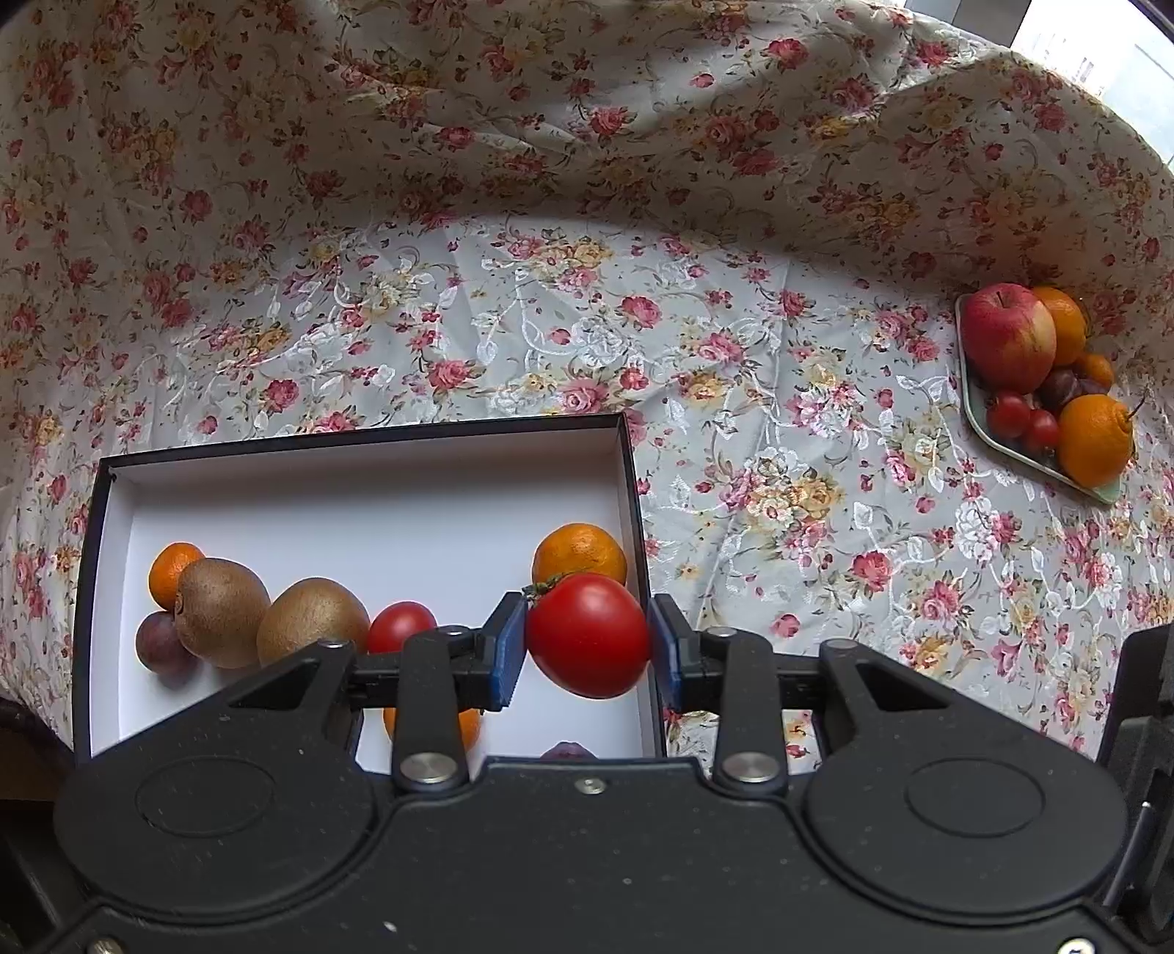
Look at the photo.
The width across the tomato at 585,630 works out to 0.03 m.
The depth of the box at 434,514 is 0.27 m.
